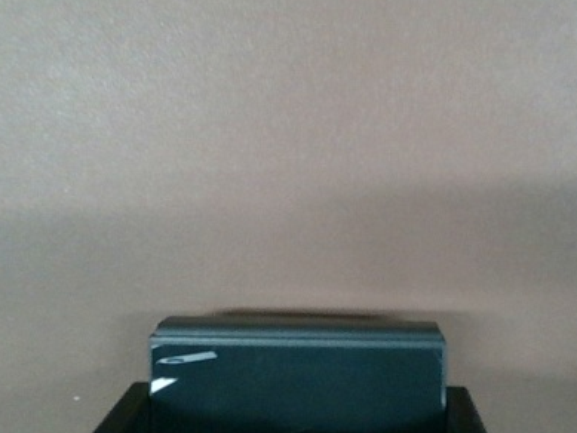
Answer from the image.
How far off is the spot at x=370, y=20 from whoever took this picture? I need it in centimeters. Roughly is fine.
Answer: 15 centimeters
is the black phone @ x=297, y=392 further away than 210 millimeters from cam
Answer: no
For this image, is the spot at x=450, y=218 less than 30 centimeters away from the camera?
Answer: yes
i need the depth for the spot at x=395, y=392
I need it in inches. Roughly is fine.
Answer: 5 inches
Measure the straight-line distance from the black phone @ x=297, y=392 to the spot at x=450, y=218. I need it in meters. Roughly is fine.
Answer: 0.06 meters
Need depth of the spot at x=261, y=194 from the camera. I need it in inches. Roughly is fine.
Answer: 6 inches
